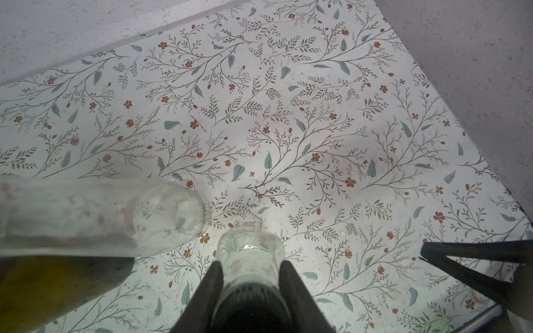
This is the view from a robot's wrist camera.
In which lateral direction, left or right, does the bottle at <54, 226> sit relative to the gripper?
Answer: left
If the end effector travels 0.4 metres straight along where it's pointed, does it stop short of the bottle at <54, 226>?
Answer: No
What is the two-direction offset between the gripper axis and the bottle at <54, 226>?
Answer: Left by 0.341 metres, then down by 0.145 metres
